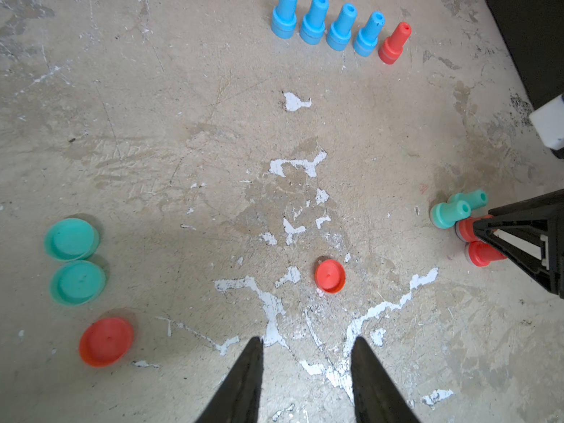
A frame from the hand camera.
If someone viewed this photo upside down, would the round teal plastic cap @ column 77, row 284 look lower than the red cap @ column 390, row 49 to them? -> no
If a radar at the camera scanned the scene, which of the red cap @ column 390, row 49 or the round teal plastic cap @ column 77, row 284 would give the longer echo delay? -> the red cap
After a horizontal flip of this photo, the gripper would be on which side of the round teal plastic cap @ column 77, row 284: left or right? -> left
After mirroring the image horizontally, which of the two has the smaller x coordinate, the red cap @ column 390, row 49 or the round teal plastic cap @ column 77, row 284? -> the red cap
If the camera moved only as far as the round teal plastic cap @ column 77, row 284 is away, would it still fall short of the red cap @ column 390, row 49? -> yes
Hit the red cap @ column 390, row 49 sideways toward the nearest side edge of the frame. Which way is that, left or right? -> right
